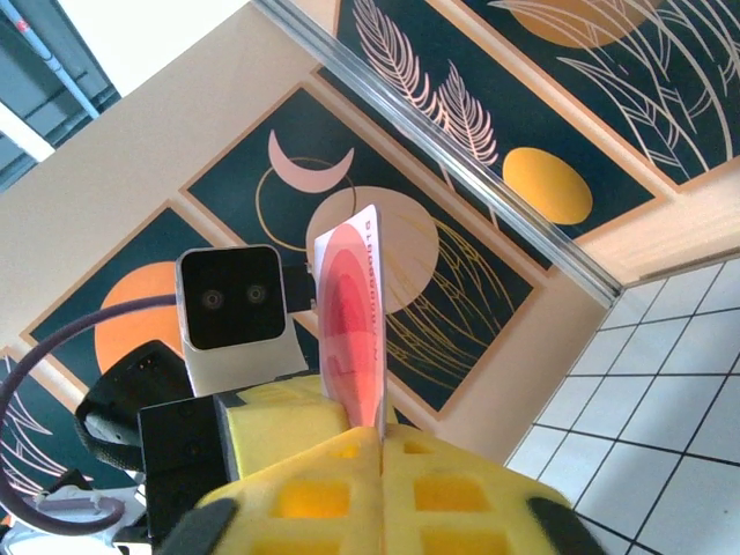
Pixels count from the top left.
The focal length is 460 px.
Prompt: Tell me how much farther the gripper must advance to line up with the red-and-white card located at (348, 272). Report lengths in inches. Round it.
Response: 1 inch.

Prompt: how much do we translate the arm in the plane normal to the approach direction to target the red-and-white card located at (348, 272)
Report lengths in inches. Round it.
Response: 0 inches to the left, then 1 inch up.

